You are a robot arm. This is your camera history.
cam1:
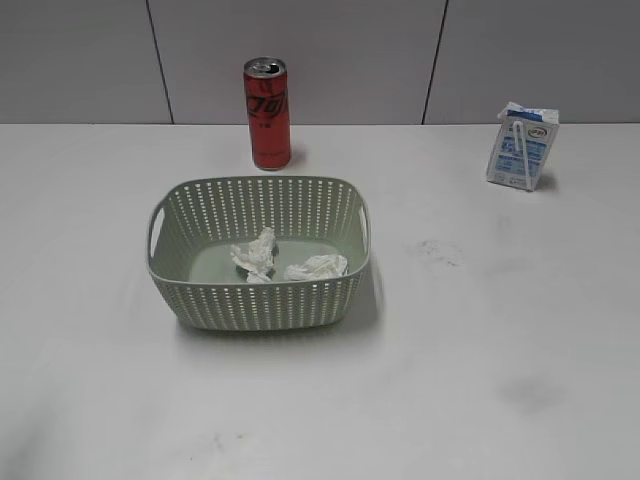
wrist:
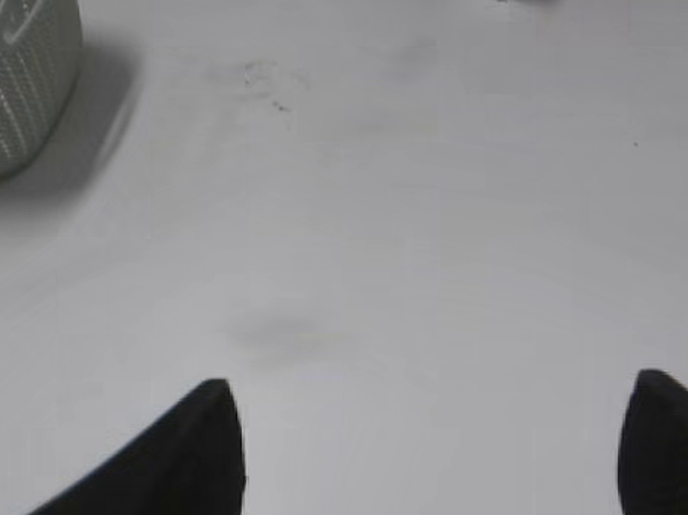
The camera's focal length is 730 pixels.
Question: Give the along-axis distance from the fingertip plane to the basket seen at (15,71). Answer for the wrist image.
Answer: ~283 mm

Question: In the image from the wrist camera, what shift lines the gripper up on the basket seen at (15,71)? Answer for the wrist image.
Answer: left by 203 mm; up by 17 mm

